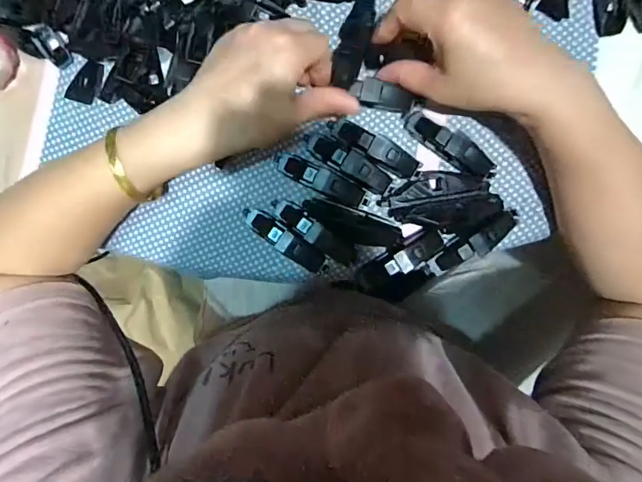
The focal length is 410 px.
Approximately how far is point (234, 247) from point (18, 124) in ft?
0.702

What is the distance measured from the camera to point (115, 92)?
1.095 ft

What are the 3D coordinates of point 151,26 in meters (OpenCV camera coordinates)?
(-0.134, -0.170, 0.317)

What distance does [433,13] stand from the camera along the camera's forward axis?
10.43 inches

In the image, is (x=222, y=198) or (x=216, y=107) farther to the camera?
(x=222, y=198)

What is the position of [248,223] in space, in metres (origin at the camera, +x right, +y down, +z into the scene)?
(-0.061, -0.015, 0.343)

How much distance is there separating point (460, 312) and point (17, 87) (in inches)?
20.34

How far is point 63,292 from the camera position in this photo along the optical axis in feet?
0.919

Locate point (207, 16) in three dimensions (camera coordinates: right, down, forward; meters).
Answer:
(-0.089, -0.175, 0.317)

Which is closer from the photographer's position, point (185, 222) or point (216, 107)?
point (216, 107)

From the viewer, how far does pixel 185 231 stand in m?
0.344

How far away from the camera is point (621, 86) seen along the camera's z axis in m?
0.336

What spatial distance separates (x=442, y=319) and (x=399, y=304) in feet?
0.188

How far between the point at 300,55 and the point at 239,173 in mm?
116

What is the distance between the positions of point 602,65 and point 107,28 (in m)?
0.389

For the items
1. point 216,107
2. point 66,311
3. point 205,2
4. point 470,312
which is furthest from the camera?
point 470,312

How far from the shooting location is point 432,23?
26.6cm

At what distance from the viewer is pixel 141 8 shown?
317mm

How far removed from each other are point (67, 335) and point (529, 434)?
0.994 feet

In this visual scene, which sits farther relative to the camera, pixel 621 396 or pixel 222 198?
pixel 222 198

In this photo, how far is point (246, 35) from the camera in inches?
10.08

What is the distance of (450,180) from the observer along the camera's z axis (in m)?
0.322

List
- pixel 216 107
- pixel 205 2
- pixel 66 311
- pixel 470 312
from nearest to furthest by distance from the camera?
pixel 216 107 → pixel 66 311 → pixel 205 2 → pixel 470 312
